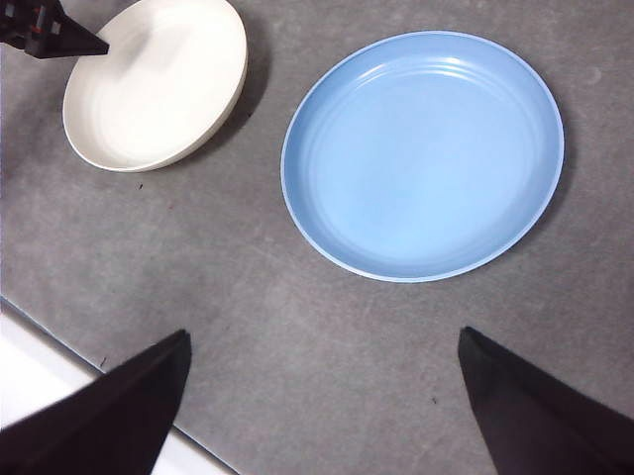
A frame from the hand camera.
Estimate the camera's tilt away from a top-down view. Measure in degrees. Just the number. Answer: 26
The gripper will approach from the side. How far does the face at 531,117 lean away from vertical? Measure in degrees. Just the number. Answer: 53
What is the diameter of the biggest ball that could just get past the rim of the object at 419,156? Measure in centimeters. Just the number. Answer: 19
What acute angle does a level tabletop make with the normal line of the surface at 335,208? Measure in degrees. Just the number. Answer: 83
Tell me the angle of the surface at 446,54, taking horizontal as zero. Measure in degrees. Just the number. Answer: 43
